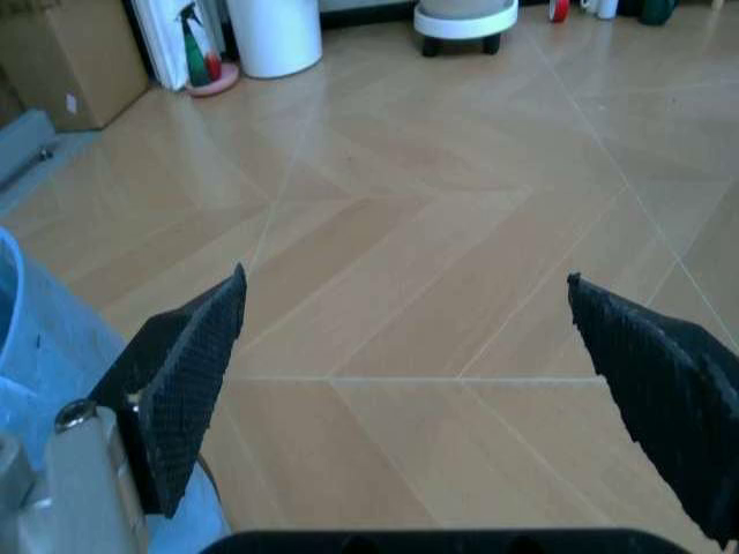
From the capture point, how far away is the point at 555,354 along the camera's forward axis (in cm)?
57.8

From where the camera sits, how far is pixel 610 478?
463mm

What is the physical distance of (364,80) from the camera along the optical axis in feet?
4.530

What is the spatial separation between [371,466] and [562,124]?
899 millimetres

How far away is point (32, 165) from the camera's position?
1.215 m

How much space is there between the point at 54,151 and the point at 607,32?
2045mm

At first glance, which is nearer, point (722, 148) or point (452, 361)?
point (452, 361)

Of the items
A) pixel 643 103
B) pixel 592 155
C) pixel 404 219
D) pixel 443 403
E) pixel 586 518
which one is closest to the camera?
pixel 586 518

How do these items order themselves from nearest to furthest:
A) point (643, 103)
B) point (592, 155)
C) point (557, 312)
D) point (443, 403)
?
1. point (443, 403)
2. point (557, 312)
3. point (592, 155)
4. point (643, 103)

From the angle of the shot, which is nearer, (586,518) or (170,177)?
(586,518)

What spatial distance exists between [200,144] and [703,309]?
1.285m

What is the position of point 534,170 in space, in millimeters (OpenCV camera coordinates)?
(403, -195, 891)

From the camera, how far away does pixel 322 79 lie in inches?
56.70

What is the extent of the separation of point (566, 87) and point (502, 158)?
42.0cm

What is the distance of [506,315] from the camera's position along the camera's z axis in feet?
2.086

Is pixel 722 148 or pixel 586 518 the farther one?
pixel 722 148

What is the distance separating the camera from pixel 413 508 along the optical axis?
466 mm

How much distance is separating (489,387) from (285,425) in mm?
306

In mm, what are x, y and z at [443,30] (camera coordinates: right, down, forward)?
(284, -677, 1353)

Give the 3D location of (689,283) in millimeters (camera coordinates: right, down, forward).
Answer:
(560, 7, 636)

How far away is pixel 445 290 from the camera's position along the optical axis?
0.685 metres

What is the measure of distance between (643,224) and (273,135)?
3.240 ft

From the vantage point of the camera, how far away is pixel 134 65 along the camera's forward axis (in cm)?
150.3
